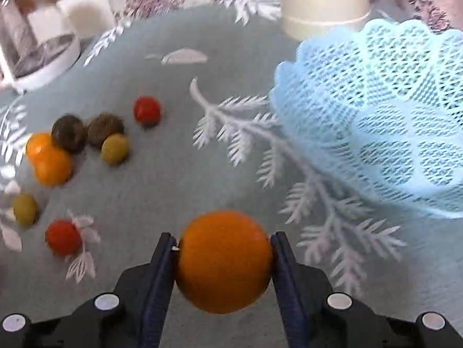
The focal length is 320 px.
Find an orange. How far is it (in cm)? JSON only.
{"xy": [224, 263], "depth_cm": 9.4}
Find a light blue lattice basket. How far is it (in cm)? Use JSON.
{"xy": [417, 118], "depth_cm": 23.1}
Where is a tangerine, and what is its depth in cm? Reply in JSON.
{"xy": [51, 166], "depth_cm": 26.4}
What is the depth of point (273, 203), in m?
0.21
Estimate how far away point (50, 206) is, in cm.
26.2
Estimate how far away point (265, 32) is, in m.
0.42
